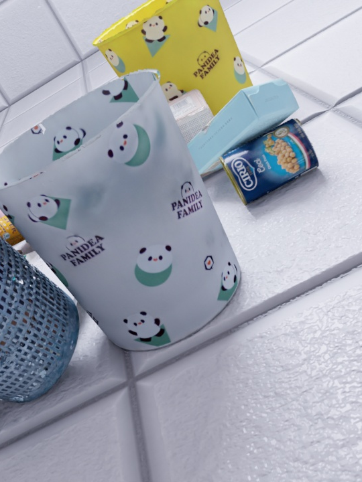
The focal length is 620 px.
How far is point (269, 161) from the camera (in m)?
0.789
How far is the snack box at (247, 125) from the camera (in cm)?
86.2
